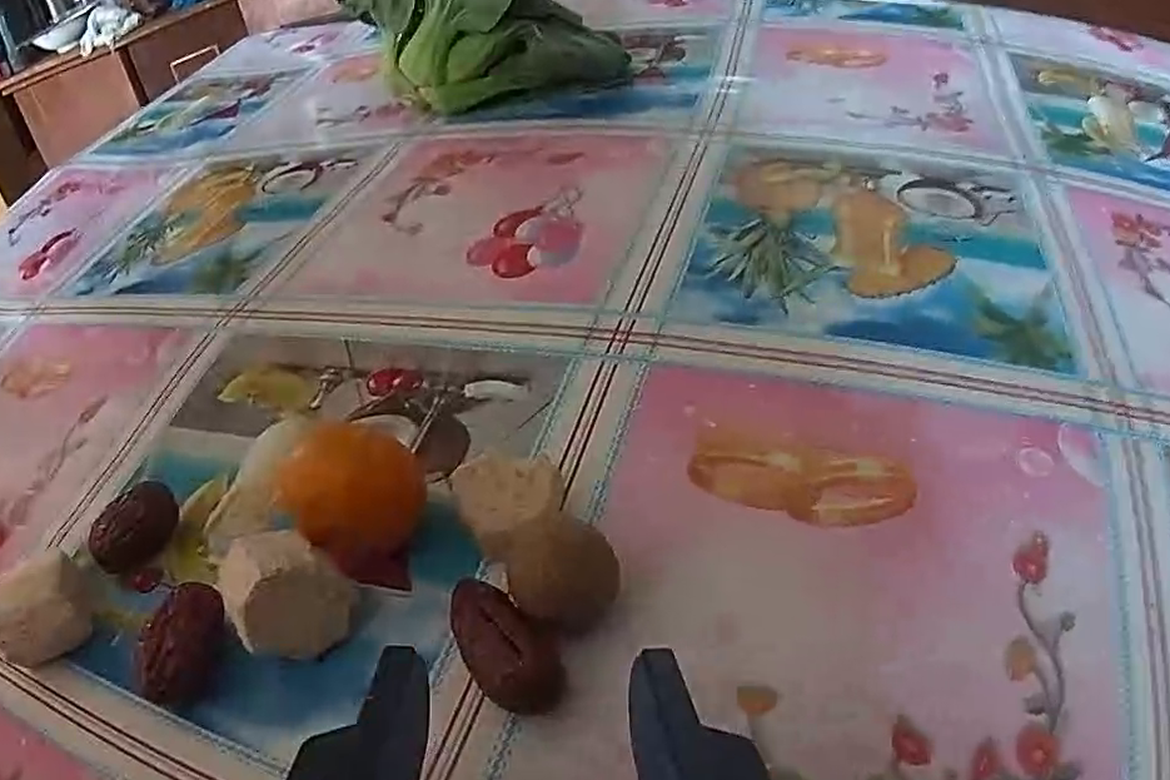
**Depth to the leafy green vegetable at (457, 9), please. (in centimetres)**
32.7 centimetres.

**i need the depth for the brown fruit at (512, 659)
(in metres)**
0.140 metres.

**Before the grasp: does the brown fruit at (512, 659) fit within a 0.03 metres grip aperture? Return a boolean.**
True

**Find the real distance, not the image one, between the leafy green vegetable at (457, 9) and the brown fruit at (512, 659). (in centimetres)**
32.0 centimetres.

